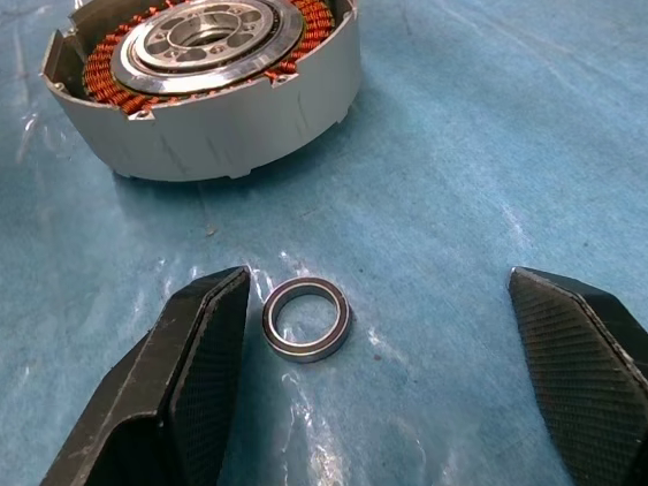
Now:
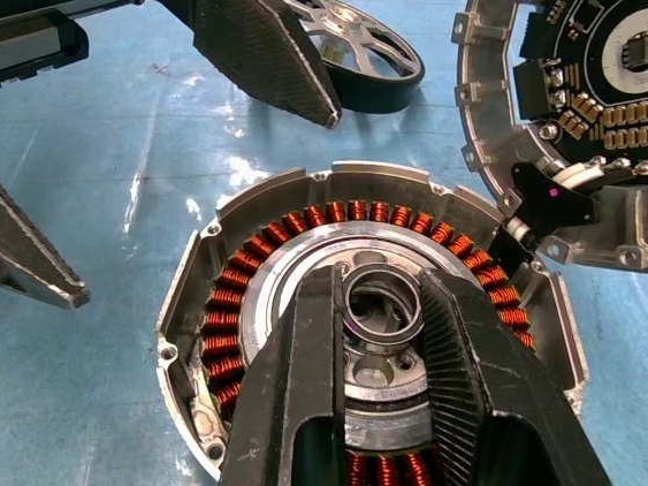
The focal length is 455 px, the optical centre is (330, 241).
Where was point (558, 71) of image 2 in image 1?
out of view
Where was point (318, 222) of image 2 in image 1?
[154, 13]
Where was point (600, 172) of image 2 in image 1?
out of view
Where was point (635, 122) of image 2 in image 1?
out of view
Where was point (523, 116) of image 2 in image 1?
out of view
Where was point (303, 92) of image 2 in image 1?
out of view
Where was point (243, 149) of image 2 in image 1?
hidden
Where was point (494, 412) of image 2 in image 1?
on the gripper
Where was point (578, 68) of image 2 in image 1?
out of view
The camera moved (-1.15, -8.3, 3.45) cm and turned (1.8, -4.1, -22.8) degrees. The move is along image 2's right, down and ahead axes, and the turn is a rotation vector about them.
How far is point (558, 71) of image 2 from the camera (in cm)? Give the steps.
Same point in image 1: out of view, so can't triangulate
Depth by eye ≈ 10.4 cm
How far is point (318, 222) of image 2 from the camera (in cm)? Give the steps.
Same point in image 1: (154, 13)
Lens distortion: small
Corrected for the turn = (154, 13) rotated by (-1.8, 4.1, 22.8) degrees = (287, -8)
Disparity in y = -8 - 222 = -230 px
Pixels from centre = -8 - 241 = -249 px
Depth = (focal length · move down - pixels from centre · move ahead) / disparity = (455 · (-8.3) - (-249) · 3.45) / (-230) = (-3776.5 - (-859.05)) / (-230) = -2917.45 / (-230) = 12.7 cm
